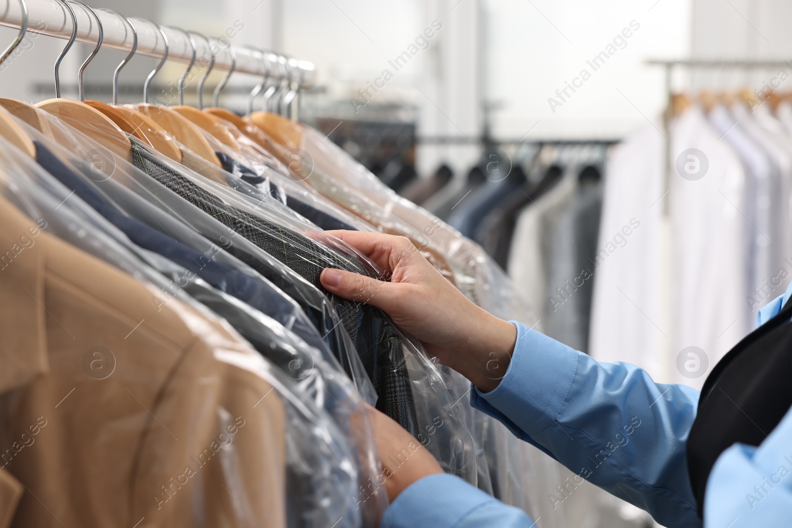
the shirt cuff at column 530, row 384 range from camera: 79.0 centimetres.
